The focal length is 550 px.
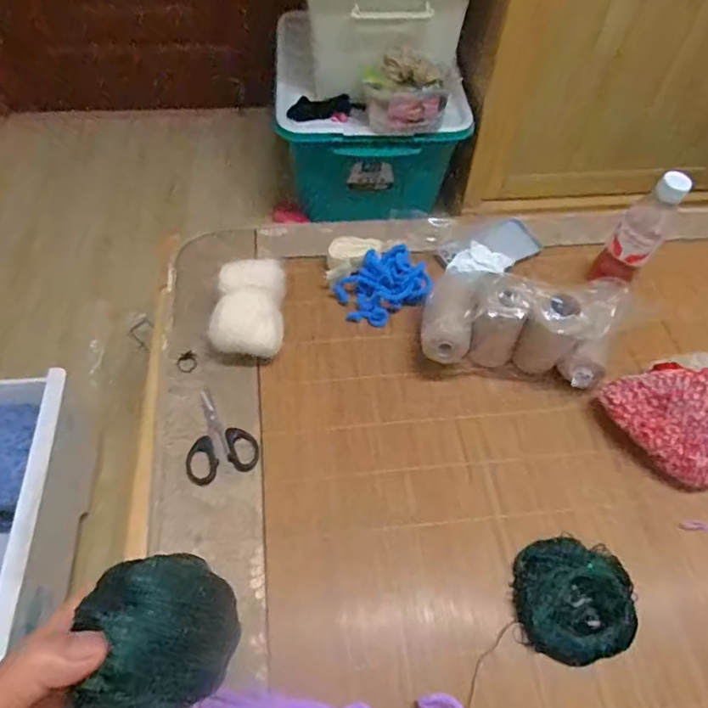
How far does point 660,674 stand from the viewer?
0.49 m

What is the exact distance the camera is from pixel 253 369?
0.66m

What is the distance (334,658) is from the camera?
50.6 cm

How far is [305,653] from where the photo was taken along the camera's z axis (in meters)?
0.51

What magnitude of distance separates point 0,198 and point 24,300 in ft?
1.75

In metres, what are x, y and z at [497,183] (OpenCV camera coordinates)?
(0.384, -0.454, 1.456)

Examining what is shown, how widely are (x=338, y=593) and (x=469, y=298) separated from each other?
1.137 ft

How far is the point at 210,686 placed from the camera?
272 millimetres

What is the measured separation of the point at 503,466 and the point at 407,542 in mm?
139

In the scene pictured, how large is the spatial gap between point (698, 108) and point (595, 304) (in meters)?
1.13

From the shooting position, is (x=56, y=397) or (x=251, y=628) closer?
(x=251, y=628)

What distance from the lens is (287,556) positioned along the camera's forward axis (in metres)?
0.55

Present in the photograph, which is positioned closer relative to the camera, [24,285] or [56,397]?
[56,397]

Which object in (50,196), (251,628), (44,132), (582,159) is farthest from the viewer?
(44,132)

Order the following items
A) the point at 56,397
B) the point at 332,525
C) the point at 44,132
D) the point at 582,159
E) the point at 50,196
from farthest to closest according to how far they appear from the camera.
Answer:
the point at 44,132 > the point at 50,196 > the point at 582,159 > the point at 56,397 > the point at 332,525

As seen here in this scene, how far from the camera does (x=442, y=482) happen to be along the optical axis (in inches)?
23.35

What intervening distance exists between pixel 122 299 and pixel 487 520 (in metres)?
1.15

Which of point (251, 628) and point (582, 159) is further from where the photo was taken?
point (582, 159)

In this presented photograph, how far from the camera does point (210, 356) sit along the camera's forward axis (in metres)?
0.67

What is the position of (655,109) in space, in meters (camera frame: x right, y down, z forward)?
(0.752, -0.610, 1.360)

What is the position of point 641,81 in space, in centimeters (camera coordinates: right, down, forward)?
(69.9, -66.2, 132.8)

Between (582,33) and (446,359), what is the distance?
106.1 cm

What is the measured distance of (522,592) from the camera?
1.742 feet
